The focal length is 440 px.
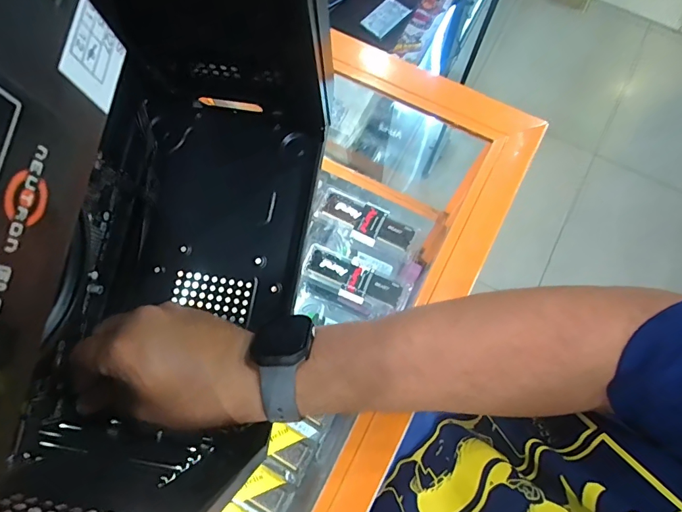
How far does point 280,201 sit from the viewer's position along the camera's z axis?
14.11 inches

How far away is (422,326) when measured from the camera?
10.78 inches

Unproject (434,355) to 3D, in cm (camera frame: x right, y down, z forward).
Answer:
(5.6, 6.0, 26.3)

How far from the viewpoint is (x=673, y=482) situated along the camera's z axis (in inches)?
8.01

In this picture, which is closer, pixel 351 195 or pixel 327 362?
pixel 327 362

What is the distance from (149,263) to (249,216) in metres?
0.088

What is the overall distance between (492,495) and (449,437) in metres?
0.066

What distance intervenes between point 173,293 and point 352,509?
0.693 ft

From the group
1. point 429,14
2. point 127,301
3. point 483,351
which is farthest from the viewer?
point 429,14

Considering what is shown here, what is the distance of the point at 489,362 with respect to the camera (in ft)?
0.828

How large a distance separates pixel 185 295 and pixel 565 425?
288 millimetres

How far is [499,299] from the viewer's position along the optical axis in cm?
27.6

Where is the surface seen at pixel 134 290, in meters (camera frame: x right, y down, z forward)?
(-0.163, 0.027, 0.344)

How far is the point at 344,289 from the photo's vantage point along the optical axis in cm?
59.7

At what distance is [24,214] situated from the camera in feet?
0.237

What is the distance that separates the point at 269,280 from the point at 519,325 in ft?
0.614

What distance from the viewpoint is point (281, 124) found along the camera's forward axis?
1.226 ft

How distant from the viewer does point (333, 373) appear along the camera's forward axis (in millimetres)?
263

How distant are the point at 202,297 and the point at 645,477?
30.1 centimetres

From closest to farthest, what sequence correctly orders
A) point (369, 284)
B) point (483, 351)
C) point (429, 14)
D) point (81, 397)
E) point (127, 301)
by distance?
point (483, 351) < point (81, 397) < point (127, 301) < point (369, 284) < point (429, 14)

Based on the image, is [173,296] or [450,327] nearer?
[450,327]

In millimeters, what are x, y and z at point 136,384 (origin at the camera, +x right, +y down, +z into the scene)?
(-121, 76, 259)

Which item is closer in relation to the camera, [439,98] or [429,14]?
[439,98]
